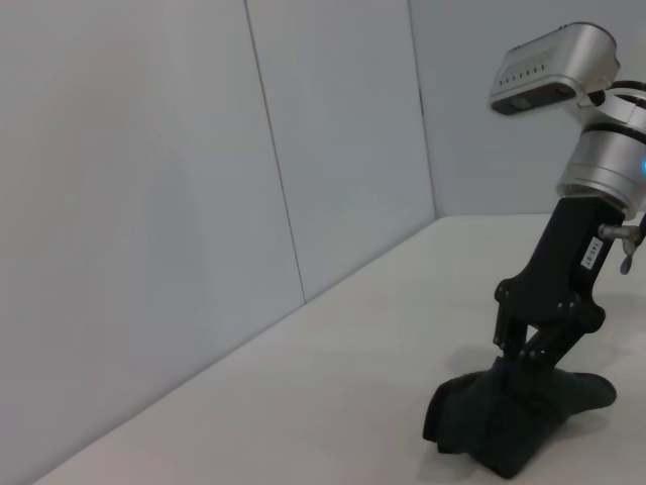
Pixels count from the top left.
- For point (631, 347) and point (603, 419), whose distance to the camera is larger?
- That would be point (631, 347).
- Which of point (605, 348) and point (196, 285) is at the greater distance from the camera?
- That would be point (196, 285).
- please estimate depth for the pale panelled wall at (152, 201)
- About 23.6 inches from the camera.
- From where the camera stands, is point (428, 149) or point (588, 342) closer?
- The nearer one is point (588, 342).
